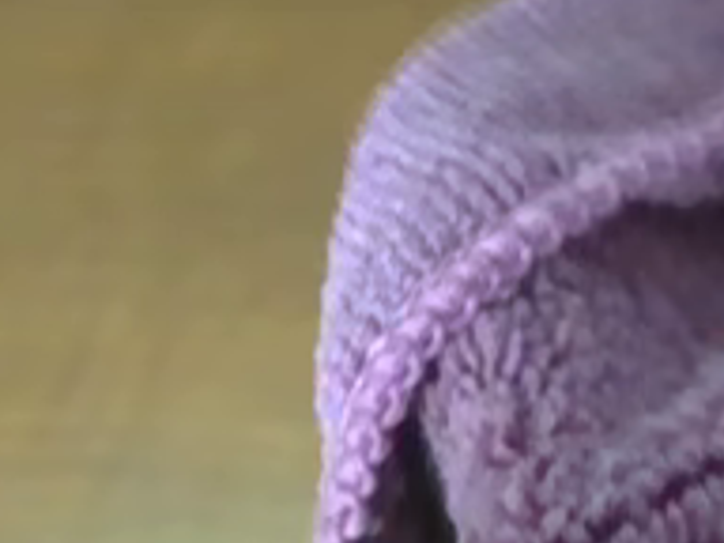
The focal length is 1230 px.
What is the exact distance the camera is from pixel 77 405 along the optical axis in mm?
324

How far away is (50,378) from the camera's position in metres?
0.33

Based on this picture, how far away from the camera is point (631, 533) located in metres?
0.08

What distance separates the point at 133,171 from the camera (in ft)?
1.07

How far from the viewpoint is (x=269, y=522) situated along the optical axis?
305 mm

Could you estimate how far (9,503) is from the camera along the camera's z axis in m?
0.33

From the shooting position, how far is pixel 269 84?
31.8 cm

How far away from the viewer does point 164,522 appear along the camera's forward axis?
0.31 m

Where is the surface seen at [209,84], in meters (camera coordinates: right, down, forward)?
(-0.039, -0.049, 0.324)

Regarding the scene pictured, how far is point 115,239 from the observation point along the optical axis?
1.072 ft
